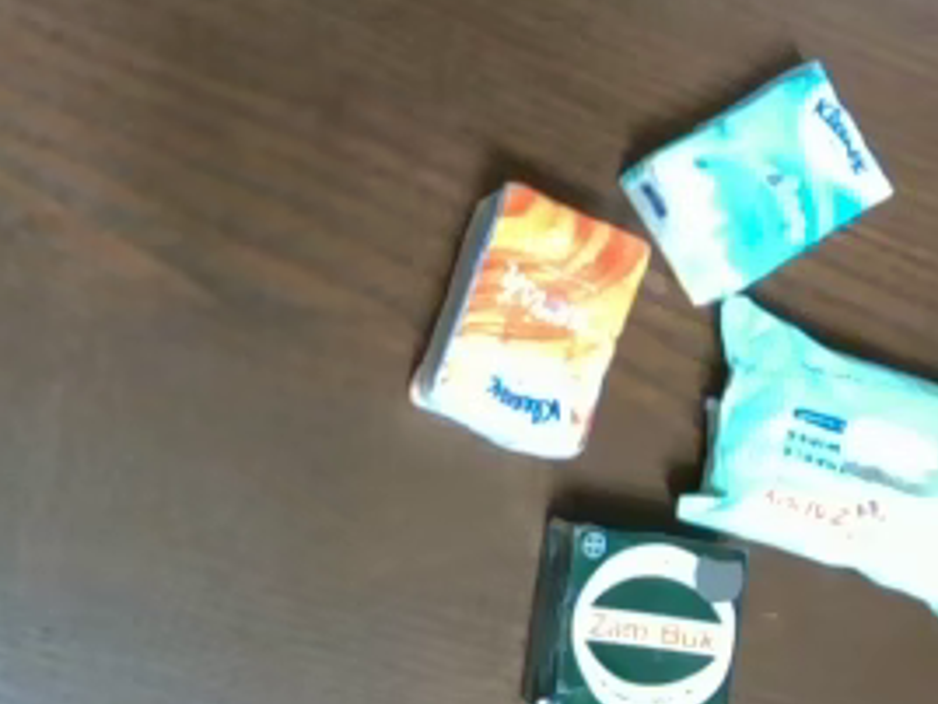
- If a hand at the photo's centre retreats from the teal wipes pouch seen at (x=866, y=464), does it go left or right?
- Left.
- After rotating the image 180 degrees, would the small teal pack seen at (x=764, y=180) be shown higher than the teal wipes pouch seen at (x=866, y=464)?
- No.
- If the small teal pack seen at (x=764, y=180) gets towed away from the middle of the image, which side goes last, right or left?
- Left.
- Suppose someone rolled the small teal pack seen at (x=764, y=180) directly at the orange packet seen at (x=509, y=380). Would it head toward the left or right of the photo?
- Left.
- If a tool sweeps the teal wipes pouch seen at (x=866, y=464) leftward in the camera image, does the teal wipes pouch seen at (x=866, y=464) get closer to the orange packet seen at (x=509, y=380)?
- Yes.
